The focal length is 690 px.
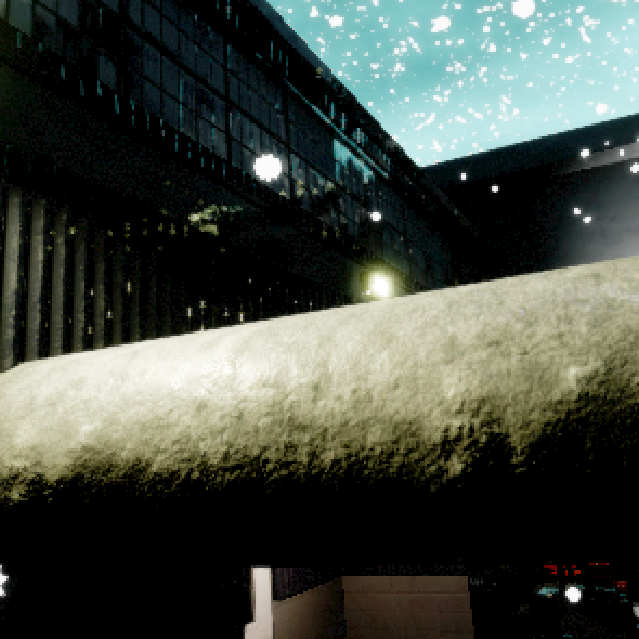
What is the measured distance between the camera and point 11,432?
320 cm

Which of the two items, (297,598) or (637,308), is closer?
(637,308)

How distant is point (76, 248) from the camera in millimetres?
4196

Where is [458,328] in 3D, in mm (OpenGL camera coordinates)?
(485, -22, -2430)

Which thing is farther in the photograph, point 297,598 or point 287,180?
point 297,598

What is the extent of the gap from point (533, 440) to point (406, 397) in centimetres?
44

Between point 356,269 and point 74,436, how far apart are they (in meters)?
5.62

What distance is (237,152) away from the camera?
6.43 metres

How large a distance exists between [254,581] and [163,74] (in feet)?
20.9

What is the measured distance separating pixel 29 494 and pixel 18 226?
1.52 metres

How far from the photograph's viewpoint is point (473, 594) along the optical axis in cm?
1055

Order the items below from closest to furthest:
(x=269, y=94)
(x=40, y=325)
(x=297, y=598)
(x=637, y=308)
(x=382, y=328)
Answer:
(x=637, y=308) → (x=382, y=328) → (x=40, y=325) → (x=269, y=94) → (x=297, y=598)

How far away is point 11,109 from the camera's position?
152 inches

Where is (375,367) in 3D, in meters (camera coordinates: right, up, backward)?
(0.20, -0.16, -2.49)

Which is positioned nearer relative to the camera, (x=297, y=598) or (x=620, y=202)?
(x=297, y=598)

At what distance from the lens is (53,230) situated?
13.3 ft

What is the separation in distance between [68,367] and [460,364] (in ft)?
6.43

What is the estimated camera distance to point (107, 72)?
4887mm

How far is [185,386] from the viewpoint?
2.86 metres

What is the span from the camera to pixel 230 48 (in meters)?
6.61

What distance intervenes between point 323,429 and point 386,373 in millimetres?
302

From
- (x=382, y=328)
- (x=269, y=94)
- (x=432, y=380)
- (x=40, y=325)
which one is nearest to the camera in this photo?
(x=432, y=380)

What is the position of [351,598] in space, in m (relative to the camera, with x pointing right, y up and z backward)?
(0.51, -4.28, -11.15)
